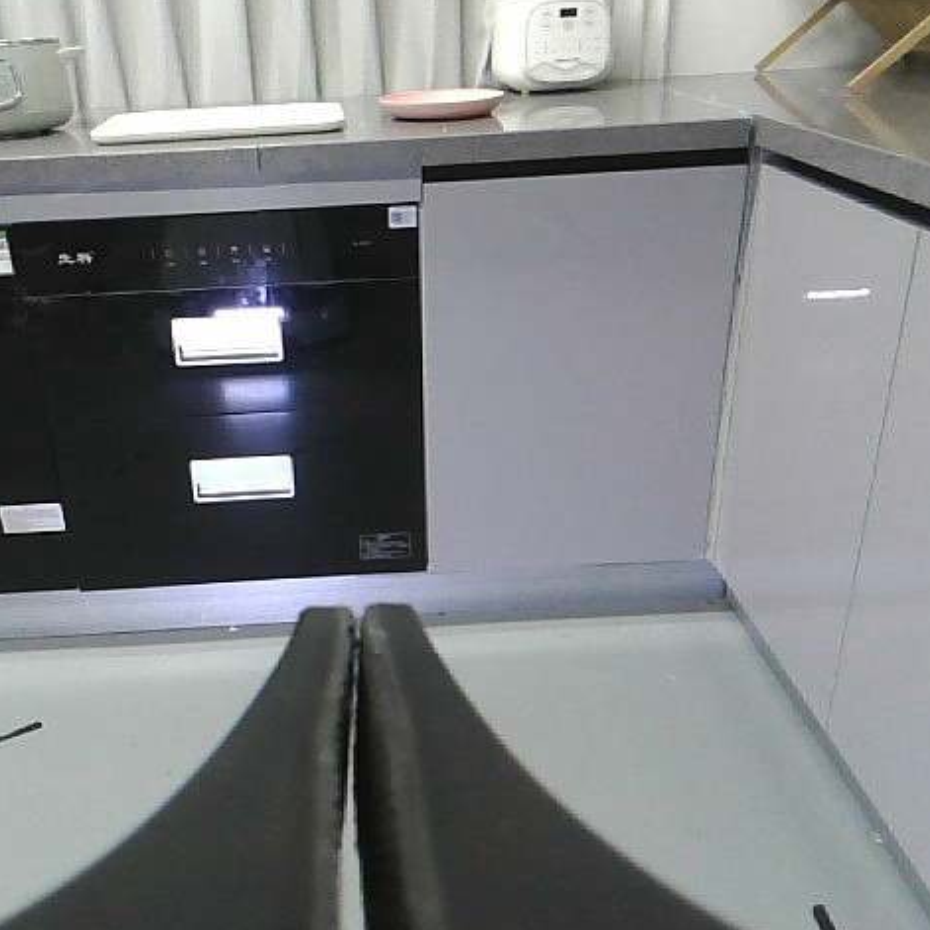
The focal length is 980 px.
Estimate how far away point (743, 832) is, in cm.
126.4
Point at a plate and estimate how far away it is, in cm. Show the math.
Location: (427, 103)
Edge pixels: (384, 104), (494, 104)
Apparent span = 494 - 384 = 110 px
True span ~ 17.2 cm
Distance = focal length * true span / apparent span = 980 * 17.2 / 110 = 153.2 cm
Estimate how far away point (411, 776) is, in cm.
8.0
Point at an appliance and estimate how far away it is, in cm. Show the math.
Location: (549, 38)
Edge pixels: (492, 41), (611, 41)
Apparent span = 611 - 492 = 119 px
True span ~ 20.9 cm
Distance = focal length * true span / apparent span = 980 * 20.9 / 119 = 172.1 cm
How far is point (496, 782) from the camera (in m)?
0.080
